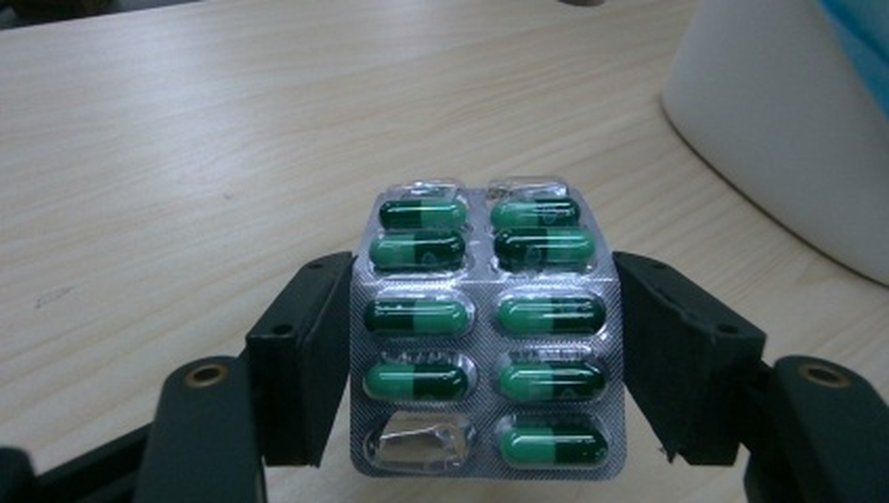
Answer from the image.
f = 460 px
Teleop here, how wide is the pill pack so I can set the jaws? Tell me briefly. The real-world width of the pill pack is close to 5.4 cm.
